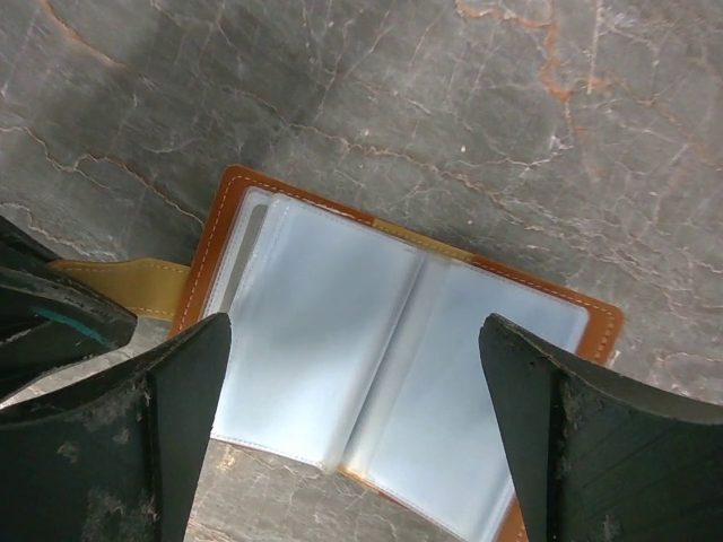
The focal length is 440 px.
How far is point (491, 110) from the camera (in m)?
0.175
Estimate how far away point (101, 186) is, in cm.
16.3
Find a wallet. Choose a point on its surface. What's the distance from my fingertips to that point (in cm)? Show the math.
Where the fingertips would meet: pixel (353, 325), depth ≈ 14.9 cm
Wallet: pixel (357, 313), depth ≈ 16.9 cm
Forward = object depth - fingertip depth = 16.9 - 14.9 = 2.0 cm
Right of the fingertips ≈ 0.1 cm
Down from the fingertips ≈ -0.2 cm
Total distance = √(forward² + right² + down²) = √(2.0² + 0.1² + (-0.2)²) = 2.0 cm
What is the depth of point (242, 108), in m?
0.164
